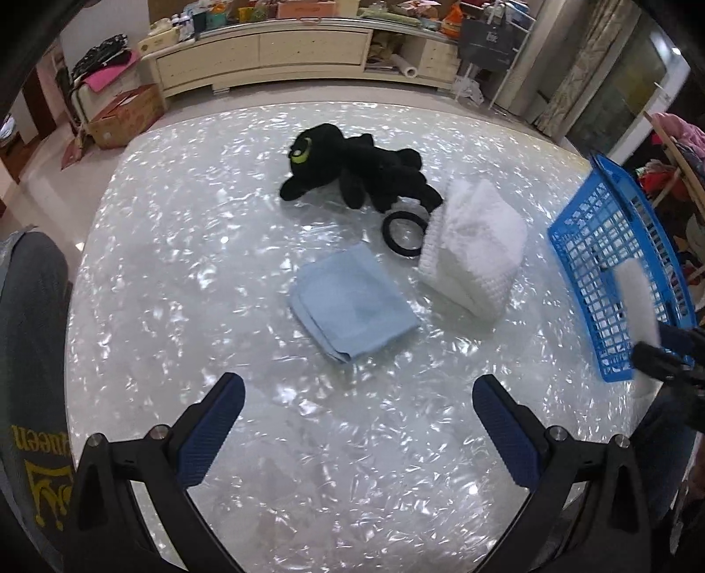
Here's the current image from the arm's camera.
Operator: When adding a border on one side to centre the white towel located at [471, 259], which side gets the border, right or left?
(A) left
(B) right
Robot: B
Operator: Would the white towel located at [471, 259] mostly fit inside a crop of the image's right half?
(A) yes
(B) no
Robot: A
